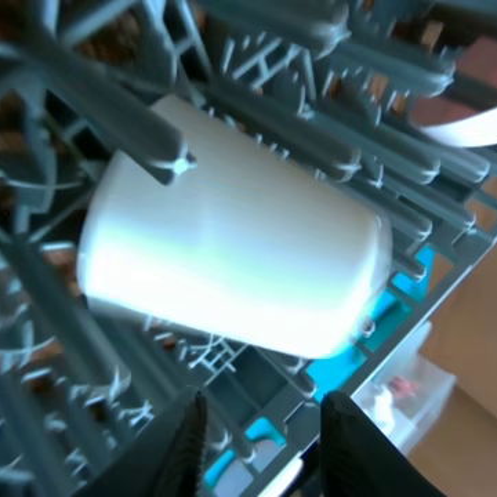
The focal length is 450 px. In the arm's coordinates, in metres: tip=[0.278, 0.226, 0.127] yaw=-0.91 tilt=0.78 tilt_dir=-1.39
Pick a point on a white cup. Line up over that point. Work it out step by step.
White cup: pixel (235, 262)
Where the gripper would land: (116, 247)
Offset right in the picture ≈ 0.026 m
Offset up in the picture ≈ -0.007 m
Picture right, in the arm's axes = (cos(yaw), sin(yaw)) = (cos(-0.91), sin(-0.91)) = (0.614, -0.790)
Picture up, in the arm's axes = (-sin(yaw), cos(yaw)) = (0.790, 0.614)
Move = offset right × picture right + offset up × picture up = 0.026 × (0.614, -0.790) + (-0.007) × (0.790, 0.614) = (0.010, -0.025) m
Target = tip + move = (0.278, 0.226) + (0.010, -0.025) = (0.288, 0.201) m
Length of the move = √(0.010² + (-0.025)²) = 0.027 m
Lined up already (within 0.02 m)? 0.027 ≥ 0.02, so no
